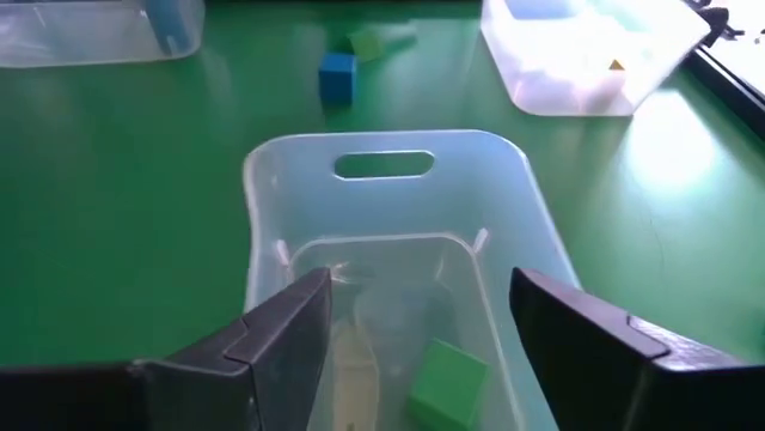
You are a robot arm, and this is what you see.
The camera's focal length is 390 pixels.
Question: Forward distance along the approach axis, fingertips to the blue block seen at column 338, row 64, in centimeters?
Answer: 25.8 cm

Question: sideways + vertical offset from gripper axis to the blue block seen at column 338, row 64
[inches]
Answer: 2.2 in left / 2.4 in up

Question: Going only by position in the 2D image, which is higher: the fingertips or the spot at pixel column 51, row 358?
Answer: the fingertips

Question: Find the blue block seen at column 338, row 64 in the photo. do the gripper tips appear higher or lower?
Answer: lower

